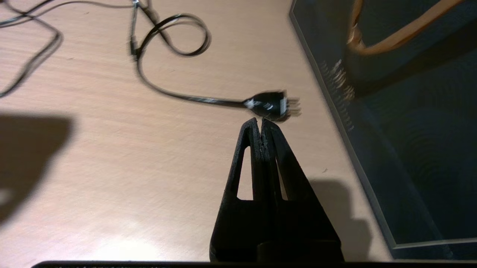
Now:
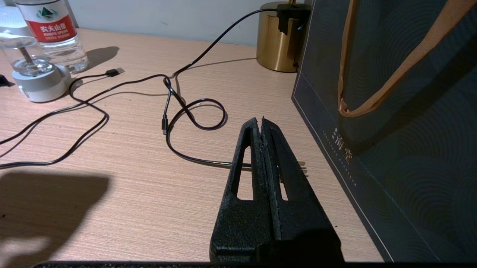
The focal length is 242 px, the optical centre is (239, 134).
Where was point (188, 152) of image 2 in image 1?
[163, 84]
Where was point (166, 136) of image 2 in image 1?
[136, 64]
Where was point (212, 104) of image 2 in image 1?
[192, 21]
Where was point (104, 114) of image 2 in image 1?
[55, 33]
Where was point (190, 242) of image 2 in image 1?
[172, 188]
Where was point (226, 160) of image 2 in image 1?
[208, 94]
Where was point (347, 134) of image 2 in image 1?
[352, 68]
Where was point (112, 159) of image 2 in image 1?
[74, 92]
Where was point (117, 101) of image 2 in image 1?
[71, 14]
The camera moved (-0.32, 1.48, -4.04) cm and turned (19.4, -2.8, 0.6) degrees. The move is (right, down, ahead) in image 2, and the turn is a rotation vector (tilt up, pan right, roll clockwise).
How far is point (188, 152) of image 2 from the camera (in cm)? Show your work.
Match in image 1: (163, 84)
Lens distortion: small
Corrected for the turn = (163, 84) rotated by (-19.4, 2.8, -0.6) degrees = (177, 168)
Disparity in y = 168 - 152 = 16 px
Pixels from centre = 168 - 134 = 34 px
Depth = (focal length · move down - pixels from centre · move ahead) / disparity = (242 · 1.48 - 34 · (-4.04)) / 16 = (358.16 - (-137.36)) / 16 = 495.52 / 16 = 31.0 cm
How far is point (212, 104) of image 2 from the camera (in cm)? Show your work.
Match in image 1: (192, 21)
Lens distortion: small
Corrected for the turn = (192, 21) rotated by (-19.4, 2.8, -0.6) degrees = (207, 111)
Disparity in y = 111 - 104 = 7 px, too small to triangulate
Estimated depth ≈ 39.6 cm
